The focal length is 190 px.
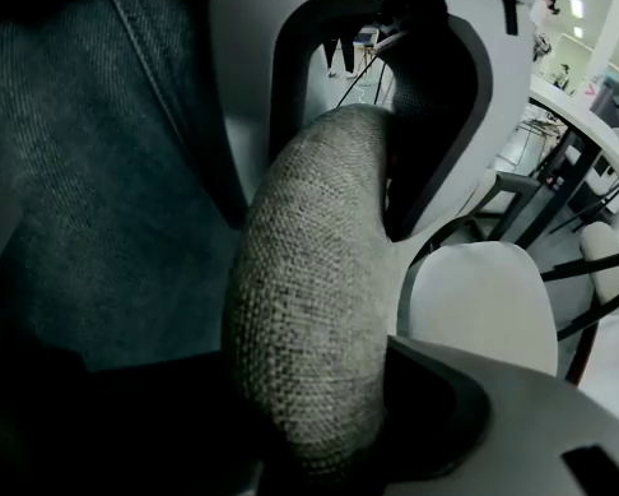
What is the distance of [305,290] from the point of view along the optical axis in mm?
60

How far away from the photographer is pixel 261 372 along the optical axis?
52 mm

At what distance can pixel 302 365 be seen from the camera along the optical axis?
0.054 m

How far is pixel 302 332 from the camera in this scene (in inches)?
2.24

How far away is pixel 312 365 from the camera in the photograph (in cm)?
5.5

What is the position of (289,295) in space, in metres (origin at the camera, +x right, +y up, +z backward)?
(-0.006, -0.014, -0.059)

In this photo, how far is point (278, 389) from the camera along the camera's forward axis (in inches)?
2.02

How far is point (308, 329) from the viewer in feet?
0.189

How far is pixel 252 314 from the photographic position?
57mm

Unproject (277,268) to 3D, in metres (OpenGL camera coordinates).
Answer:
(-0.010, -0.006, -0.060)

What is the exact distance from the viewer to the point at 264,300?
2.28 inches
